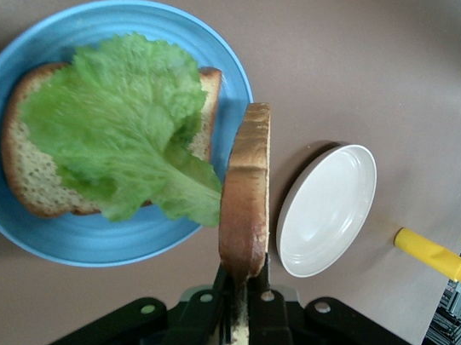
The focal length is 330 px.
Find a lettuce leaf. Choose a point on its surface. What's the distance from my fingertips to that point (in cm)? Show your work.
Where the fingertips would meet: pixel (244, 271), depth ≈ 16.4 cm
Lettuce leaf: pixel (126, 144), depth ≈ 21.5 cm
Forward = object depth − fingertip depth = 21.5 − 16.4 = 5.1 cm
Right of the fingertips ≈ -8.0 cm
Down from the fingertips ≈ -6.4 cm
Distance = √(forward² + right² + down²) = √(5.1² + (-8.0)² + (-6.4)²) = 11.4 cm
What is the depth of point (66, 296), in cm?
26.9
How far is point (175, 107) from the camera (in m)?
0.24
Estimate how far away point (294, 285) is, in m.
0.51
